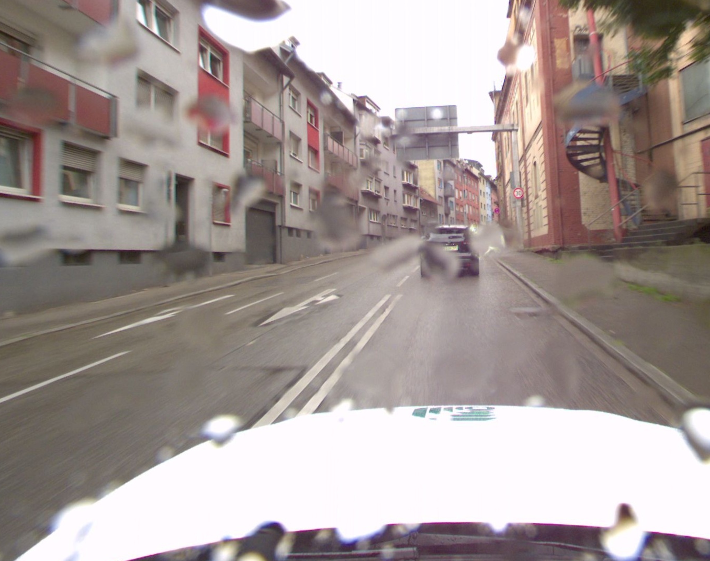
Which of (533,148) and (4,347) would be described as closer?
(4,347)

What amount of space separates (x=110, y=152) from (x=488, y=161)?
17.7 m

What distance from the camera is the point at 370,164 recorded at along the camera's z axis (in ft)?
151

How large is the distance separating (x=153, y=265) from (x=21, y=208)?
488cm

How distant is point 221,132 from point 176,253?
5378 millimetres

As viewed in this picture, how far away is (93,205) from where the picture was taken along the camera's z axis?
14.2 metres

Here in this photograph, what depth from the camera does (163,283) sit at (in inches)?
675

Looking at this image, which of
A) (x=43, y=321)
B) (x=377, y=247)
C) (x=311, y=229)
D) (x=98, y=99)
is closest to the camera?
(x=43, y=321)

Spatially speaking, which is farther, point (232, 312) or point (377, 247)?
point (377, 247)

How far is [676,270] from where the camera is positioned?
7721 millimetres

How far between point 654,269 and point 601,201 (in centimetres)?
1050

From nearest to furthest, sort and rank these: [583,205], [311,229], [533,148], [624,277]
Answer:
1. [624,277]
2. [583,205]
3. [533,148]
4. [311,229]

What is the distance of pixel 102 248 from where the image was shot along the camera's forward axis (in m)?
14.3

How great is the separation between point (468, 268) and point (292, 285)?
5.33 meters

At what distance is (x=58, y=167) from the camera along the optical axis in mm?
12829

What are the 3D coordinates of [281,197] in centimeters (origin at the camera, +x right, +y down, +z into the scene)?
(-355, -427, 2658)

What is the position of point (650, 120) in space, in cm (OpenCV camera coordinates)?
(1077, -569, 1642)

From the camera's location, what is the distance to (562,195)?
18.3m

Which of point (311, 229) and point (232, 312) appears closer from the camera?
point (232, 312)

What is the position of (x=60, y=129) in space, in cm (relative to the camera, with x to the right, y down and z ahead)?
(-663, -352, 1280)

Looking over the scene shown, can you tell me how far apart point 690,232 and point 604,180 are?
596cm

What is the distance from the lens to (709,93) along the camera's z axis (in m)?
13.3

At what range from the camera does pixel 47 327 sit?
35.3 ft
